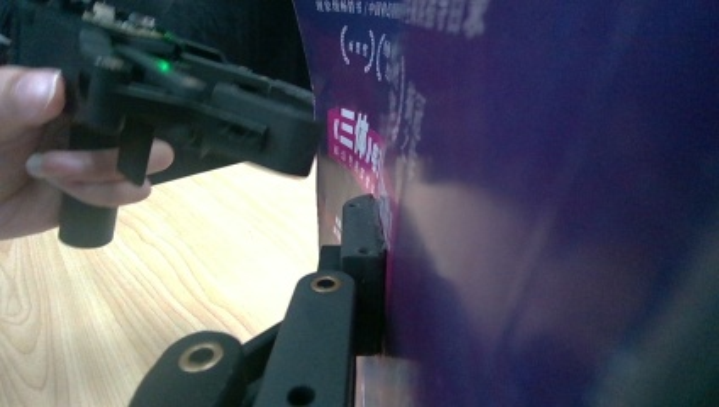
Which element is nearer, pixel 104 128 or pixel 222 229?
pixel 104 128

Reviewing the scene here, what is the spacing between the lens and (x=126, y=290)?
1.091 feet

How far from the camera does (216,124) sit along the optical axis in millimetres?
124

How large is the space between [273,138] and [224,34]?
1231 mm

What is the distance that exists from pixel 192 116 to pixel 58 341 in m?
0.273

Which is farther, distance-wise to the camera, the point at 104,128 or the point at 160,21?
the point at 160,21

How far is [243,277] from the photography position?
1.182 ft

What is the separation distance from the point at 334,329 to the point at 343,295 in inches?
0.41

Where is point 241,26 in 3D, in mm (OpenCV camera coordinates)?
(-383, -578, 1199)

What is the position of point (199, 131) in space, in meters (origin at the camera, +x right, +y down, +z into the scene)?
(-0.054, -0.024, 0.124)

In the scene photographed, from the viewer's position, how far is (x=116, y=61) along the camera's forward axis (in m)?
0.113

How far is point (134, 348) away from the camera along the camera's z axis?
11.05 inches

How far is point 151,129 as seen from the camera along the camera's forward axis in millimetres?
131

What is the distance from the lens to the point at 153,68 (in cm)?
12.5

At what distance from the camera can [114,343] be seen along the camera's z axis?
0.283 m

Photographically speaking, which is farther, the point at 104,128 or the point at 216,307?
the point at 216,307

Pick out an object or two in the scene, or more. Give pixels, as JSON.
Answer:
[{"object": "cover", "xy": [528, 211]}]

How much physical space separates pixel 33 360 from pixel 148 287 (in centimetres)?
9.1
